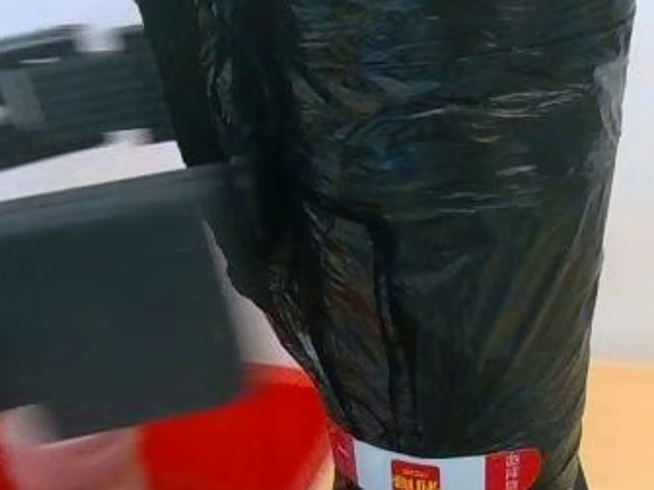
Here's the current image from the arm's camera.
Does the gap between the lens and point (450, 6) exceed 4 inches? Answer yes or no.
no
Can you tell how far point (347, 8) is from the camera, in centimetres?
In this image, the depth of point (347, 8) is roughly 8.2 centimetres.
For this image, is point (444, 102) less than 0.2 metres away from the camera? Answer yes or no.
yes
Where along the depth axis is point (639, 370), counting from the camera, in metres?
The camera sees point (639, 370) at a depth of 0.331 metres.
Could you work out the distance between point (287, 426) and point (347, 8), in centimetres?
The distance of point (287, 426) from point (347, 8) is about 30.1 centimetres.
